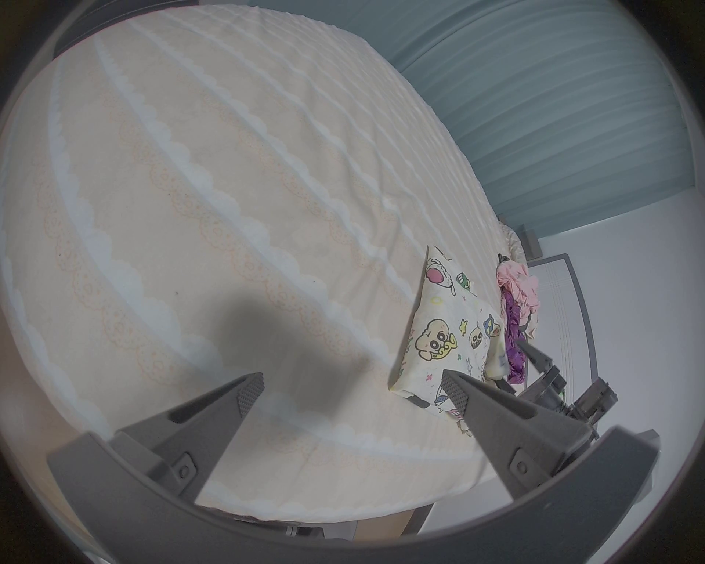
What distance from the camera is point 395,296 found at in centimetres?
19.5

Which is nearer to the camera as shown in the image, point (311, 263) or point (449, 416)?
point (311, 263)

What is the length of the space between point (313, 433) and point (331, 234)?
0.154 meters

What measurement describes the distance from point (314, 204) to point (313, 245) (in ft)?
0.130

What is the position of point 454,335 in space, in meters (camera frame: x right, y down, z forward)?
(0.107, 0.055, 0.180)

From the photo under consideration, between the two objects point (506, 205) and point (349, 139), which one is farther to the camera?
point (506, 205)

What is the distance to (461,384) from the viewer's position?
0.072 meters

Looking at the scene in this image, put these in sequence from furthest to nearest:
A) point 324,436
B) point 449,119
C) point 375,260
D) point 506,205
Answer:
1. point 506,205
2. point 449,119
3. point 375,260
4. point 324,436

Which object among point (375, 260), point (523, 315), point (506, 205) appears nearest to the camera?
point (375, 260)

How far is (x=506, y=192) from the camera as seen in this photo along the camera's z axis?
1130mm

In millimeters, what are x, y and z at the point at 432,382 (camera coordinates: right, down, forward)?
(76, 94, 157)

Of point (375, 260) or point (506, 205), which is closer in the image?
point (375, 260)

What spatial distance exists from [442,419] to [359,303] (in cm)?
21.1

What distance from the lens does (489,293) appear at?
45.9cm

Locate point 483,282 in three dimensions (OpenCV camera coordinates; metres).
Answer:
(0.347, 0.001, 0.438)

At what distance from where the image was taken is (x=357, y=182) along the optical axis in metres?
0.199

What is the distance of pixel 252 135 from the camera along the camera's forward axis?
0.129 metres

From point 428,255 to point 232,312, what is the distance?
0.244m

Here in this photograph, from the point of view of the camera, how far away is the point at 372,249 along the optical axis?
0.621 feet

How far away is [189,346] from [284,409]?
0.223 feet

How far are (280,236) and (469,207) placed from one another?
2.038 ft

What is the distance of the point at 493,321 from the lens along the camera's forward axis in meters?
0.293

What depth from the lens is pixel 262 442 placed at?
8.8 centimetres
